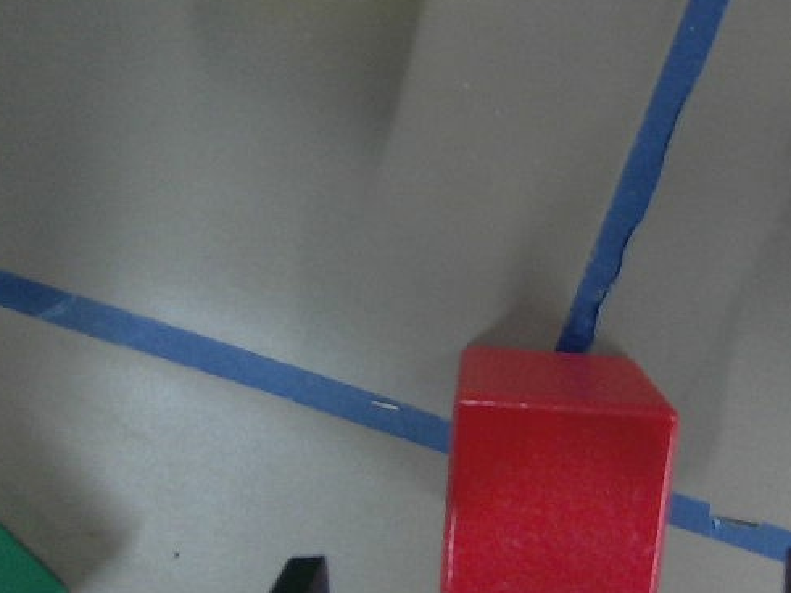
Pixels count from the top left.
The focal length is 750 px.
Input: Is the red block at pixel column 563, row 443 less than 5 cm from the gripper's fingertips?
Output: yes
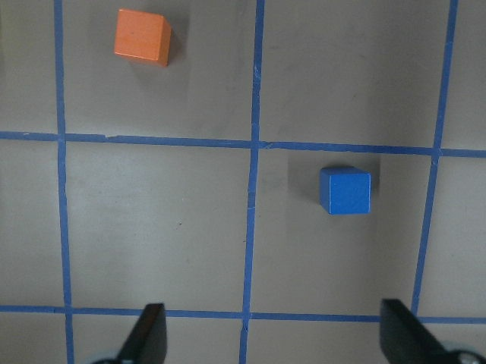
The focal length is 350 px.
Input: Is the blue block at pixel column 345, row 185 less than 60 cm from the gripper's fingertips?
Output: yes
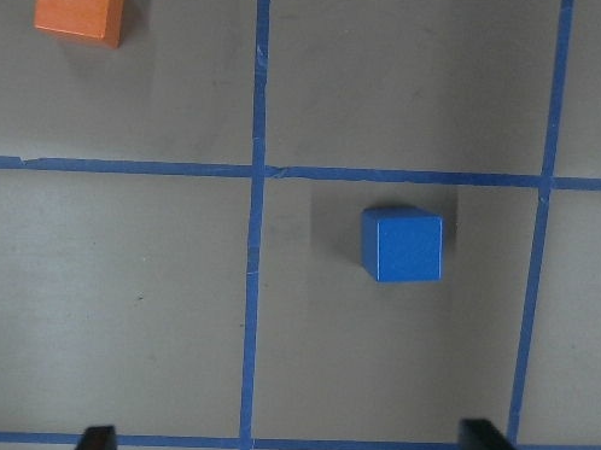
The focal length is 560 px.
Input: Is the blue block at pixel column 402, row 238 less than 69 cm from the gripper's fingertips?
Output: yes
